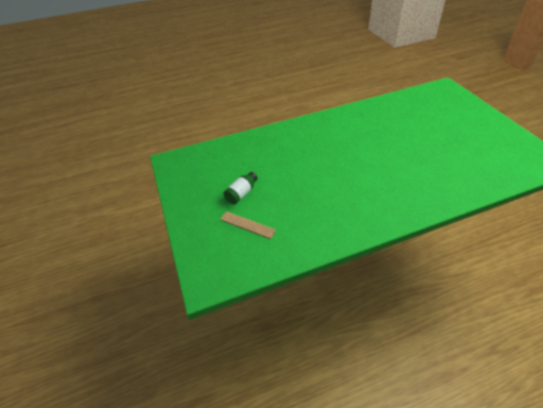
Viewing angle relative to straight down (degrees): 42°
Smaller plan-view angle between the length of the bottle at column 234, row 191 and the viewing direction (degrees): 39°
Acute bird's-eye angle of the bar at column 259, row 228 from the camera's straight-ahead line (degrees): 61°
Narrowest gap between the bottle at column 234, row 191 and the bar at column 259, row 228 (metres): 0.030 m
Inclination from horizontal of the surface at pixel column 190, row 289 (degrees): 0°
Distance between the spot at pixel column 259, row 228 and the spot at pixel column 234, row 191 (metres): 0.124 m
